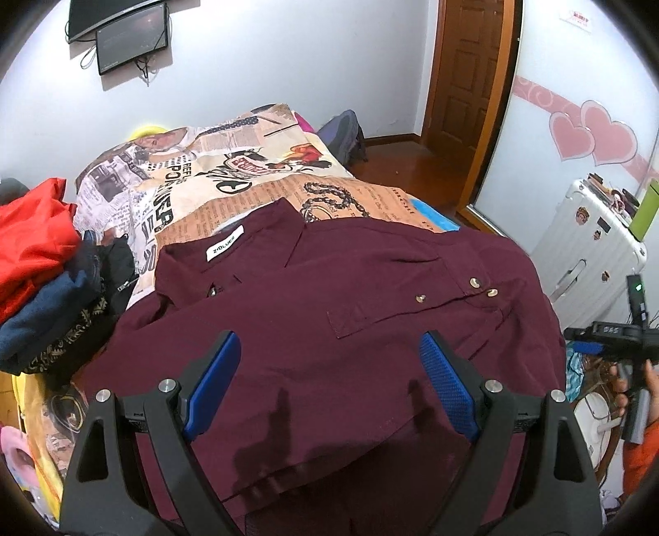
Q1. quick check: point (479, 164) or point (279, 85) closer to cam? Return JSON.
A1. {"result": "point (479, 164)"}

Q2. I need the actual distance from point (216, 335) to point (384, 138), not the on-screen one. In feet, please. A rough figure will do. Return JSON.
A2. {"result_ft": 7}

Q3. Quick check: how far is point (479, 164) from point (167, 353)? In feet, please. A rough figure will do. Return JSON.
A3. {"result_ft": 4}

Q4. Compared with point (167, 353), is point (363, 146) closer to the camera? Return JSON.
A4. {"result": false}

Q5. Point (363, 172) — depth? In feet, please. A rough figure will do. Return JSON.
A5. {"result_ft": 5}

Q6. Estimate how far from the lens point (384, 138) is. In feet, please. A rough figure will do. Return JSON.
A6. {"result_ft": 6}

